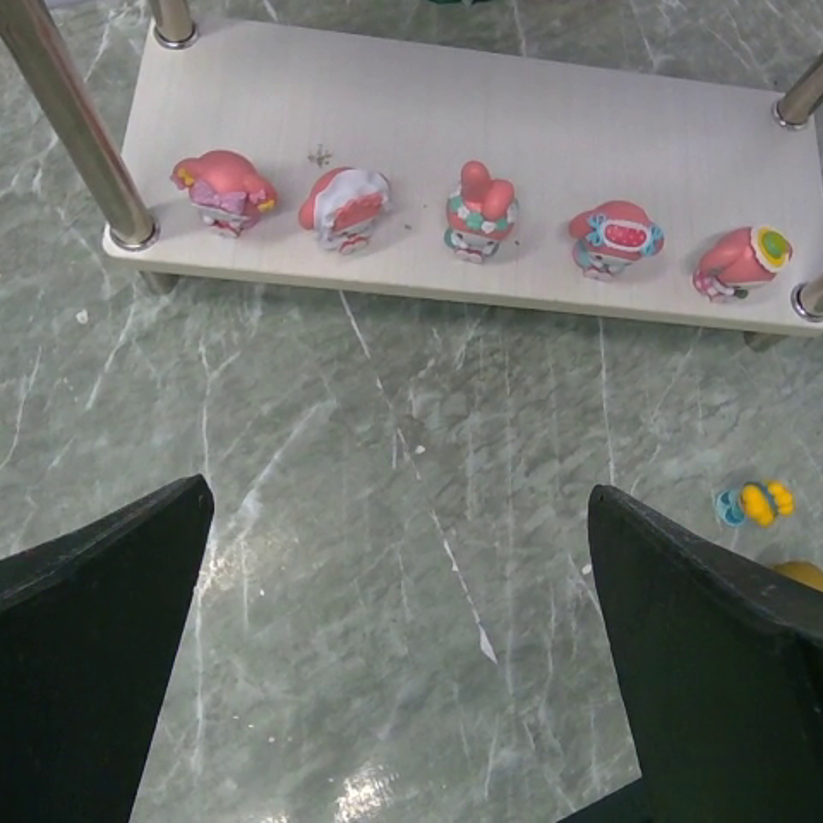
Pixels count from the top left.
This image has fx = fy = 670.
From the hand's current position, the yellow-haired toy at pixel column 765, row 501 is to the right.
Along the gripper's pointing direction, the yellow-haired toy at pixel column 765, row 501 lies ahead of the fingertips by 16.1 cm.
